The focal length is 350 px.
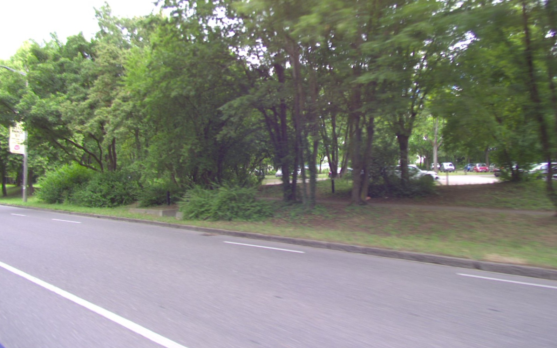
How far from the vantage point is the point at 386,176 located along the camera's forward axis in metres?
19.1

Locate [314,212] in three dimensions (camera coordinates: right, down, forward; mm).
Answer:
(1350, 1401, 13068)

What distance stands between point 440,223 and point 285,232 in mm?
4643

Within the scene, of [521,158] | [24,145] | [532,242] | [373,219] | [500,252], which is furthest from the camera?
[24,145]

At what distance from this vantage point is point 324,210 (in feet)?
43.7

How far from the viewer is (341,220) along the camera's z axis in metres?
12.1

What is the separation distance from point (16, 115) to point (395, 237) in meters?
25.3

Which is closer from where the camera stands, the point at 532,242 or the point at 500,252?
the point at 500,252

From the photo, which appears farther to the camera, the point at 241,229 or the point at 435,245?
the point at 241,229

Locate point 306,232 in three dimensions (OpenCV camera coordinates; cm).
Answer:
(90, 181, 1112)

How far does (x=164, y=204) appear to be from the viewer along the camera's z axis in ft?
67.9

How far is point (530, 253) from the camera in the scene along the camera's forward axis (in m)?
7.08

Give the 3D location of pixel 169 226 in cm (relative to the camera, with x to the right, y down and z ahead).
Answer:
(-418, 195, 1338)

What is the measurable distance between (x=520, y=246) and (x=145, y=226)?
12.9 m

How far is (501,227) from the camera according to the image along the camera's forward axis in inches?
364

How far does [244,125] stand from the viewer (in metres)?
19.5

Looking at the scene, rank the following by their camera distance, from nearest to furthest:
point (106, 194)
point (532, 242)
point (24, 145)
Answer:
1. point (532, 242)
2. point (106, 194)
3. point (24, 145)

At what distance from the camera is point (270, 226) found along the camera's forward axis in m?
11.8

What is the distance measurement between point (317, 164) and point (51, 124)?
62.1 feet

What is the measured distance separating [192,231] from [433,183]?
1224 centimetres

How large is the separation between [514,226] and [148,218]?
558 inches

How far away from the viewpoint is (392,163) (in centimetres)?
1895

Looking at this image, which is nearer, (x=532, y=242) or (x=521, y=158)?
(x=532, y=242)
